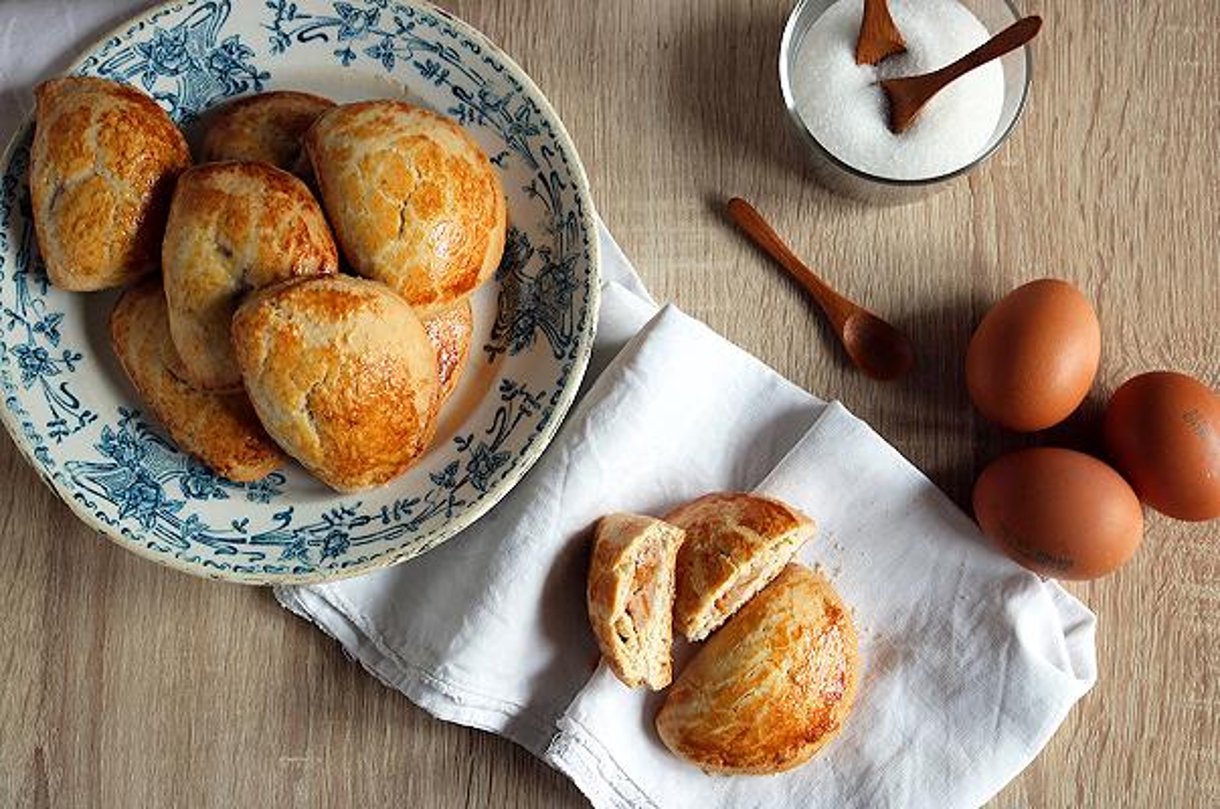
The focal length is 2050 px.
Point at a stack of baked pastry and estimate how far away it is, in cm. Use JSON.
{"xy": [274, 267], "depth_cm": 61.7}
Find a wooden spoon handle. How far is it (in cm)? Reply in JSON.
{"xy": [790, 261], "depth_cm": 71.5}
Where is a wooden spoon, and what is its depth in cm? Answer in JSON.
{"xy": [836, 308], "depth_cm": 71.2}
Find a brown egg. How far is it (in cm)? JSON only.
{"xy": [1059, 512], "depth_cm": 66.8}
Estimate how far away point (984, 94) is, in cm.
70.6
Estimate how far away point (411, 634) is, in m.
0.695
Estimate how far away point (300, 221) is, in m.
0.621
